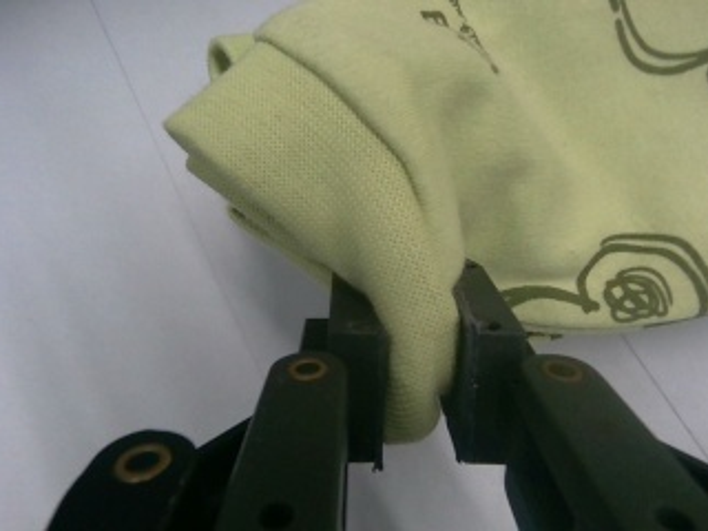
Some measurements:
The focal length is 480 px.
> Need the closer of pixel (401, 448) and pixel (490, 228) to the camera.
pixel (490, 228)
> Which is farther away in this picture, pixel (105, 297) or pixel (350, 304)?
pixel (105, 297)
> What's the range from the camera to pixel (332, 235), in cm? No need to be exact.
8 cm
